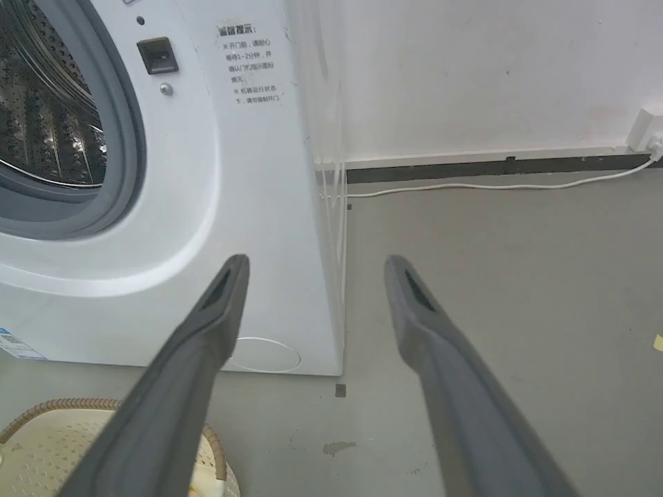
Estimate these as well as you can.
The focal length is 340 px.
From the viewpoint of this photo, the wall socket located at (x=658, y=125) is 72.0 cm away.
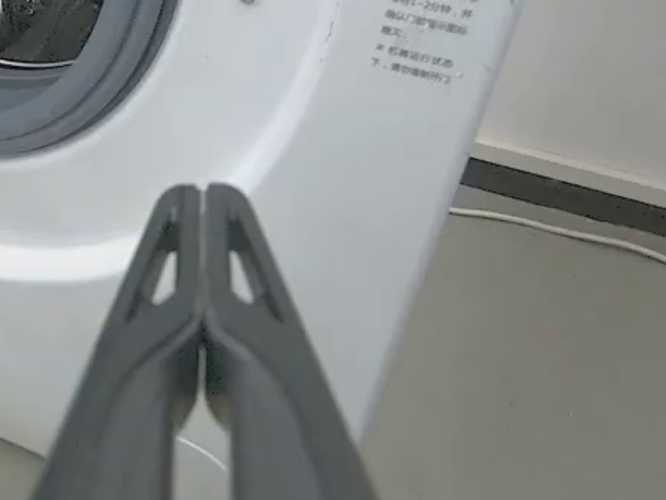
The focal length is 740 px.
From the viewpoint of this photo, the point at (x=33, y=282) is 42.0 cm away.
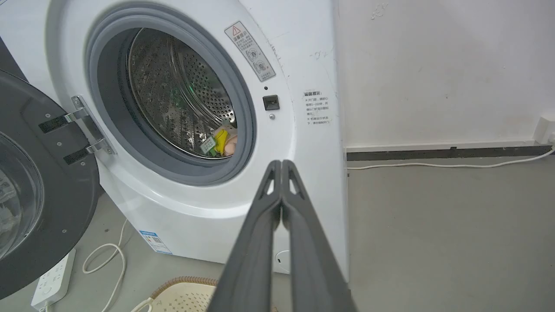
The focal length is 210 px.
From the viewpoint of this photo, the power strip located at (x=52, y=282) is 67.4 cm away.
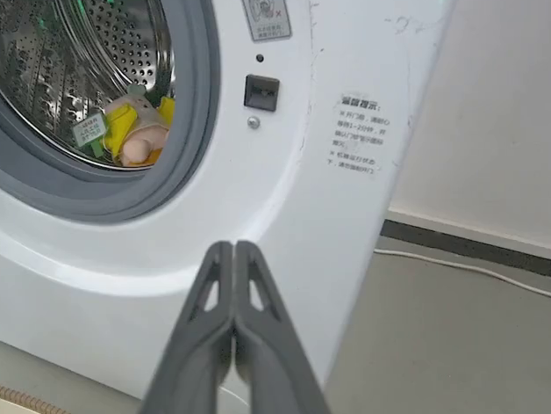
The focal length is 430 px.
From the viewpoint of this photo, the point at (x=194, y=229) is 37.7 cm away.
